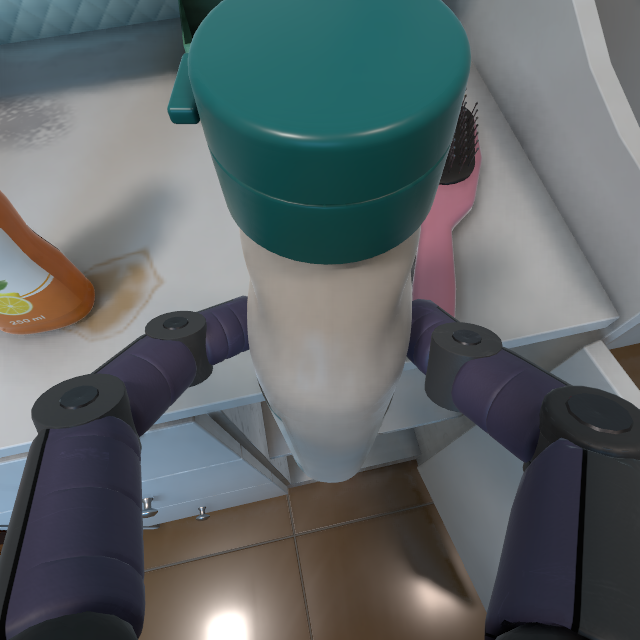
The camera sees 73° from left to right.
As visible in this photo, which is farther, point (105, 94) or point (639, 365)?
point (639, 365)

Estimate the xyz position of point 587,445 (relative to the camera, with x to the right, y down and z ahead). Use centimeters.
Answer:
(4.8, 2.2, 7.7)

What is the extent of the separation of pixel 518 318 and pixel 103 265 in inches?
11.80

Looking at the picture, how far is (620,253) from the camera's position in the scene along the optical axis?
0.926ft

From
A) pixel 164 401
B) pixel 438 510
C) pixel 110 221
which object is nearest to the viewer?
pixel 164 401

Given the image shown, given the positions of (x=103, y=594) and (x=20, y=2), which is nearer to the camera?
(x=103, y=594)

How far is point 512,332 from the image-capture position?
0.950ft

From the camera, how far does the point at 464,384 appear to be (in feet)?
0.332

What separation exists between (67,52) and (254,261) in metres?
0.495

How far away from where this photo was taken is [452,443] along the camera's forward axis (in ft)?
2.120

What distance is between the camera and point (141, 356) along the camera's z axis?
0.103m

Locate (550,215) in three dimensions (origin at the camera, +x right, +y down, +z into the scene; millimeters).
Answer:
(176, -80, 331)

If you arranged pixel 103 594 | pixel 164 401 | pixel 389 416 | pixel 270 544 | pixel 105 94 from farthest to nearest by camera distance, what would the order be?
1. pixel 270 544
2. pixel 389 416
3. pixel 105 94
4. pixel 164 401
5. pixel 103 594

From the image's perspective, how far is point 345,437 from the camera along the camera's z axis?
0.121m

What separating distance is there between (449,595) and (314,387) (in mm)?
993

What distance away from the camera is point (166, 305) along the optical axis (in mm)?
306

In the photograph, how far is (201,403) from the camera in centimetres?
27.4

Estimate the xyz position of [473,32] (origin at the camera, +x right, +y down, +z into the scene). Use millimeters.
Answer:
(142, -267, 401)

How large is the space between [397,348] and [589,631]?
58mm

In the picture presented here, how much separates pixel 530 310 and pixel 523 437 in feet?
0.766

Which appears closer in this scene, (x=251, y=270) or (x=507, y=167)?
(x=251, y=270)

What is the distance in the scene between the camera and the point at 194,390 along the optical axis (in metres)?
0.278

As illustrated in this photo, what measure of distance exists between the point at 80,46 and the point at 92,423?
0.504 m
